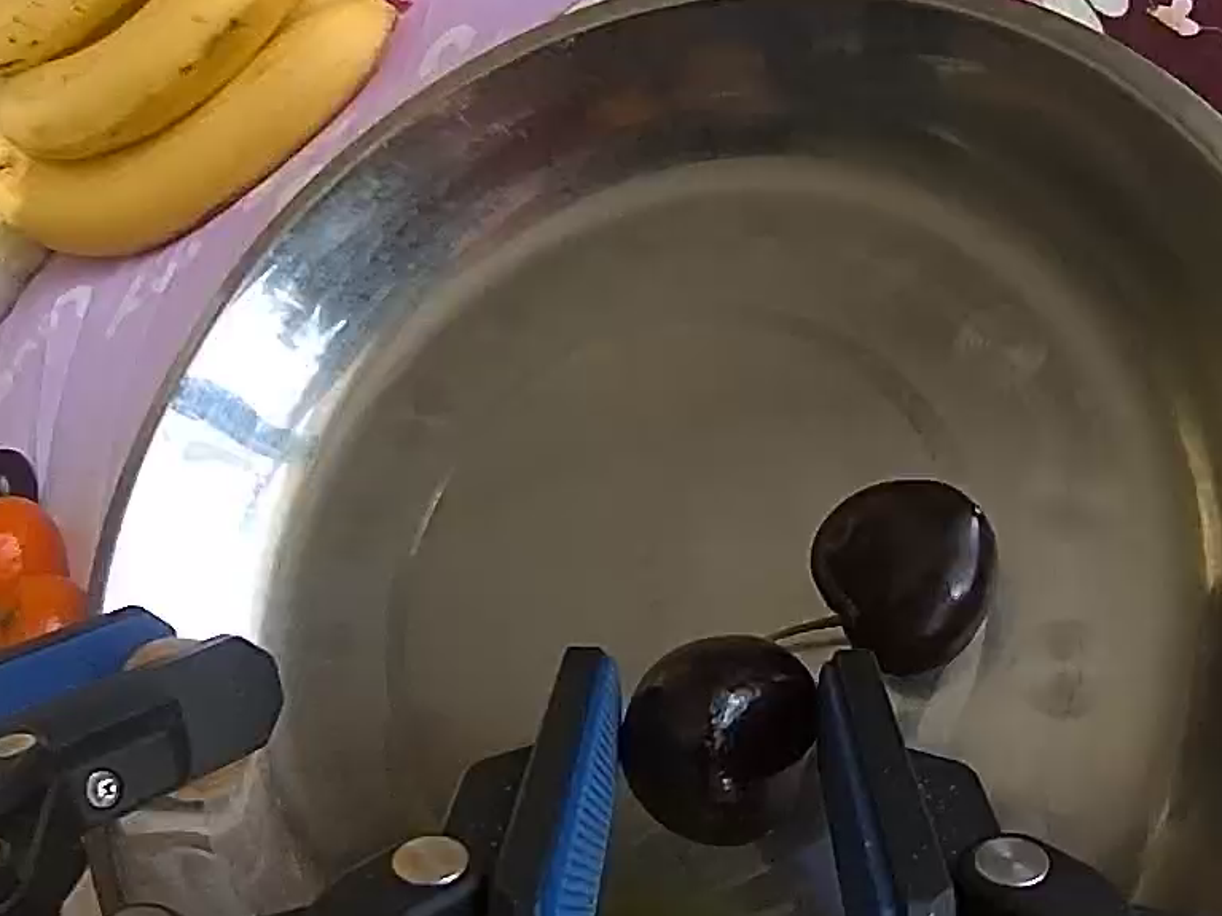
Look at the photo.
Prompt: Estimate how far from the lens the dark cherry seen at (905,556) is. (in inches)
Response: 5.2 inches

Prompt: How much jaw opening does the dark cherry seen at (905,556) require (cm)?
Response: 2.5 centimetres

